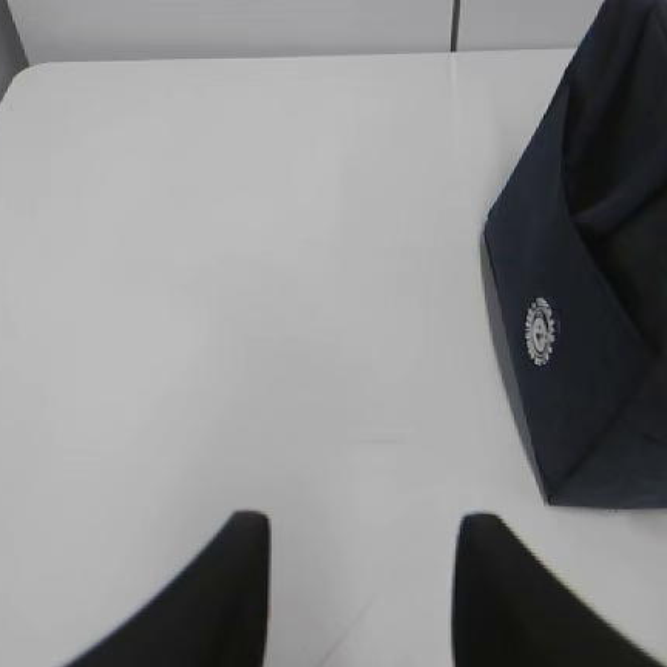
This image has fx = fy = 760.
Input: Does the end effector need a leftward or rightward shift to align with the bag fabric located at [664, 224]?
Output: right
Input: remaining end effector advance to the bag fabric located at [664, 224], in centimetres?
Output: 18.5
